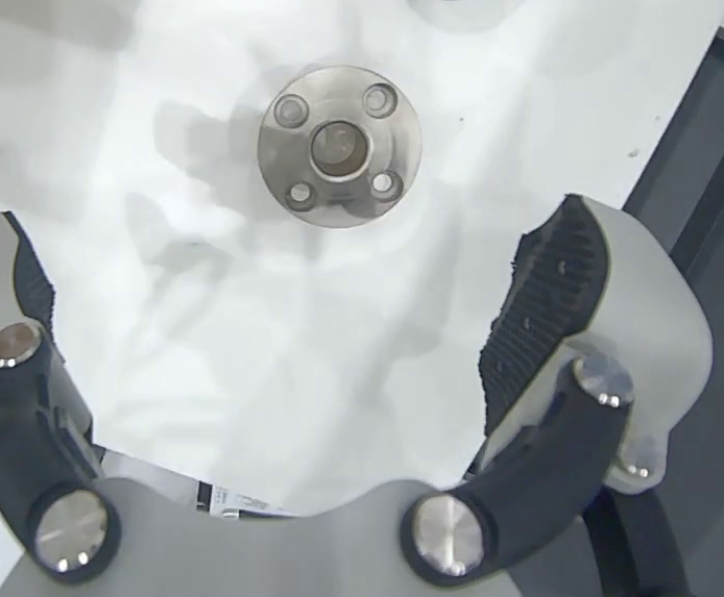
Depth-wise, of the spot at pixel (332, 400) and the spot at pixel (199, 123), the nearer is the spot at pixel (199, 123).
The distance between the lens and the round metal disc at (337, 147) is 16.0 centimeters.
Along the optical axis, the spot at pixel (616, 202) is offset behind the spot at pixel (635, 521) by 12.3 centimeters.
The scene depth at the spot at pixel (11, 386) is 7.6 centimeters.
The spot at pixel (252, 90) appears at a camera distance of 17.0 centimeters.
Relative to the camera, the spot at pixel (479, 59) sits at a depth of 17.6 centimeters.
The distance from the round metal disc at (337, 147) to the spot at pixel (479, 59) is 6.6 centimeters.
